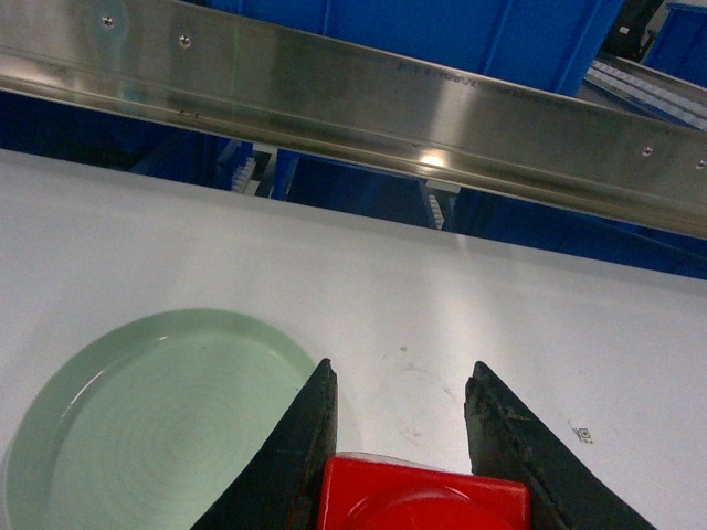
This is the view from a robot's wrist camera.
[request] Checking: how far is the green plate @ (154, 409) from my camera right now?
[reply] 0.285 m
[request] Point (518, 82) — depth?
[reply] 0.368 m
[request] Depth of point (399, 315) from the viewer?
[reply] 0.396 m
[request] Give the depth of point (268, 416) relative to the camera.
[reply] 0.298 m
